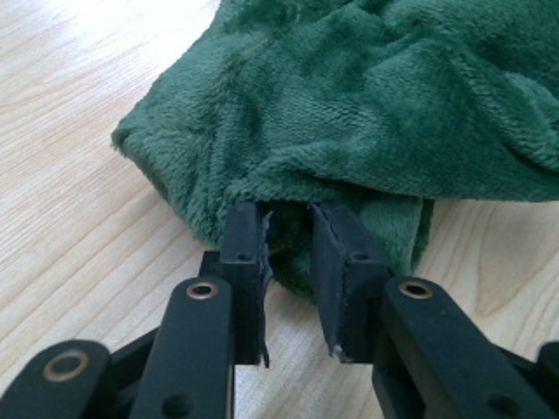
From where this photo was taken, how far away is the cloth at pixel <400, 96>? (Unit: mm)
Answer: 110 millimetres
From where this photo was taken, how far away is the point at <355, 32>? (Unit: mm)
Answer: 125 millimetres
From where this photo was taken, how far away is the point at <215, 297>? (Unit: mm)
Answer: 68 millimetres
